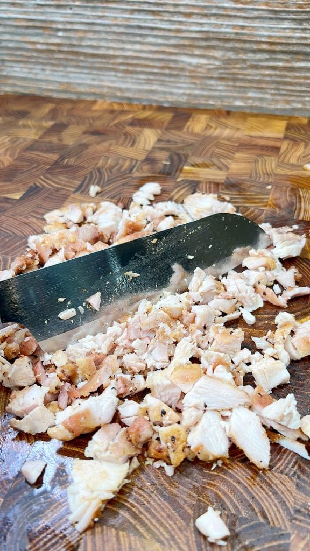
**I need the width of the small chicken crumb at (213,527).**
around 1.0cm

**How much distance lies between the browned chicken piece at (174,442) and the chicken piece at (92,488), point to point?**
around 4.0cm

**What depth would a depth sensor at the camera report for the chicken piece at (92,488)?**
around 32.3cm

